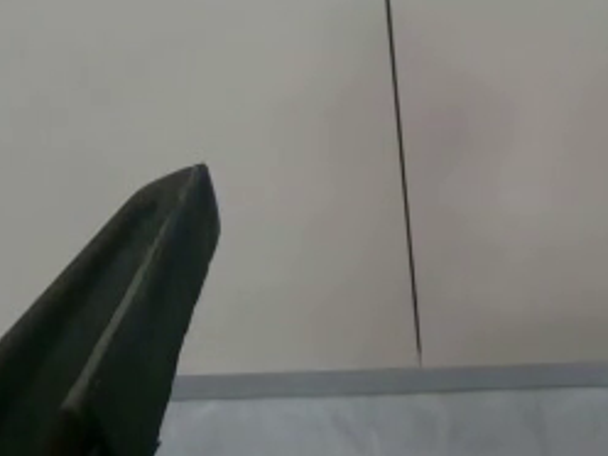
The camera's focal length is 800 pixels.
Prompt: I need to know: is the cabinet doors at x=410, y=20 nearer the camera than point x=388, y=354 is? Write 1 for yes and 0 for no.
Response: 1

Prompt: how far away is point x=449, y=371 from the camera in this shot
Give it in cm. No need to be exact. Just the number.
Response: 88

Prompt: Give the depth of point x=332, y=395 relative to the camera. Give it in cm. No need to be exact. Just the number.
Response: 93

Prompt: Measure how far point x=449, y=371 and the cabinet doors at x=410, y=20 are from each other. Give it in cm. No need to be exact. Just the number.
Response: 47

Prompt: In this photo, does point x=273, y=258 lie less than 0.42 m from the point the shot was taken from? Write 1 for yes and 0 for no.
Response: 0

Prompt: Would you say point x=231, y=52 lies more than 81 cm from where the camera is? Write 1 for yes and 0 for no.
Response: 0

